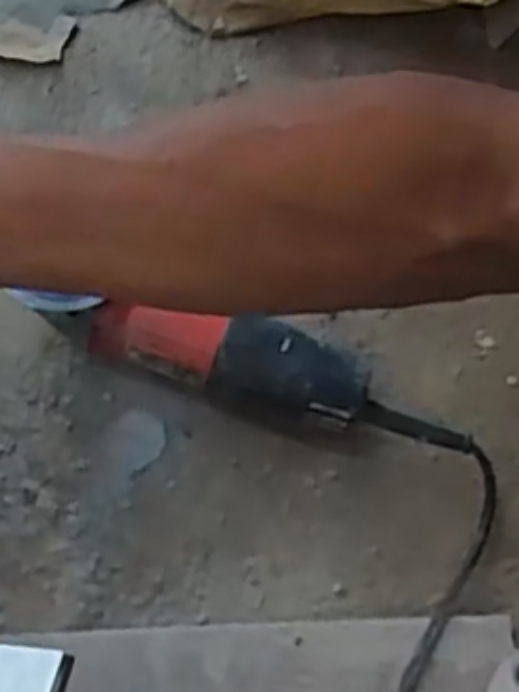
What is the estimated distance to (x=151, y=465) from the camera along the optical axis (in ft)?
2.335

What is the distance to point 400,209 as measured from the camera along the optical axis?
0.375m

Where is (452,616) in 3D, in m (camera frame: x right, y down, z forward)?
(0.115, 0.162, 0.680)

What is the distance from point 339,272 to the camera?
1.282 feet

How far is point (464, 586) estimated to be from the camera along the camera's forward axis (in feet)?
2.291

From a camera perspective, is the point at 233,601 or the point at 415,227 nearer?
the point at 415,227

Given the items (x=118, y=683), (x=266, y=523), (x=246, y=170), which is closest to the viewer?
(x=246, y=170)

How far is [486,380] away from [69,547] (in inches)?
12.63

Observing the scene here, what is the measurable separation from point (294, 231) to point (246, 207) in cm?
2.0

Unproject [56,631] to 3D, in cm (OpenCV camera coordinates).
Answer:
(-12.2, 16.9, 64.0)

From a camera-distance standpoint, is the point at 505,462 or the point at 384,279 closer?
the point at 384,279

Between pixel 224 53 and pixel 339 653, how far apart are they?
0.525 m

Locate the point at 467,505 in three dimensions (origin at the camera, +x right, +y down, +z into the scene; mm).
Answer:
(138, 104, 741)

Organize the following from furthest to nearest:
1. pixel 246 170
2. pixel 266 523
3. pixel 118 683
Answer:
pixel 266 523 > pixel 118 683 > pixel 246 170

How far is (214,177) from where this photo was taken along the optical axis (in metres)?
0.375

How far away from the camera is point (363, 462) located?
739 mm

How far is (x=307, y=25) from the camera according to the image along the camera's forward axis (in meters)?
0.927

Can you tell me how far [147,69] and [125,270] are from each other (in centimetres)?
54.6

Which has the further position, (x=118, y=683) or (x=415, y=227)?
(x=118, y=683)

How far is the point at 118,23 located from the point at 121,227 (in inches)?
23.28

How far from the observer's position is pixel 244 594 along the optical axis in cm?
67.9

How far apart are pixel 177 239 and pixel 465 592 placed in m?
0.398

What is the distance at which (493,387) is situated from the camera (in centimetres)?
78.4
